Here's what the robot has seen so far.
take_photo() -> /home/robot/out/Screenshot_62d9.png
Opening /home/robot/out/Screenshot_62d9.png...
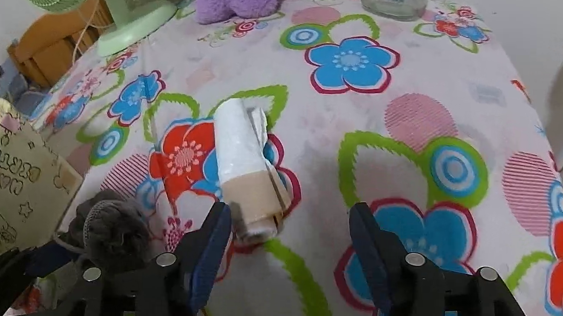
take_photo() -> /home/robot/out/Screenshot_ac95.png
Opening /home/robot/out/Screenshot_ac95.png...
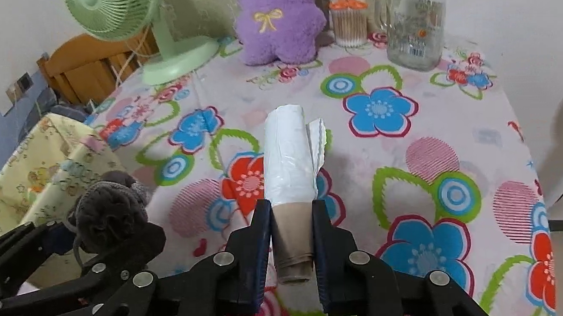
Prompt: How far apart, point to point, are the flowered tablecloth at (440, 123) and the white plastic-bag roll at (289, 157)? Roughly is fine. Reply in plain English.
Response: The distance from the flowered tablecloth at (440, 123) to the white plastic-bag roll at (289, 157) is 20 cm.

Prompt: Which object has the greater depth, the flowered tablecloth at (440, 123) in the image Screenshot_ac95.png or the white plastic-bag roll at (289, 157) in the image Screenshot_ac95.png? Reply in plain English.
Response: Comparing how far the flowered tablecloth at (440, 123) in the image Screenshot_ac95.png and the white plastic-bag roll at (289, 157) in the image Screenshot_ac95.png are from the camera, the farther is the flowered tablecloth.

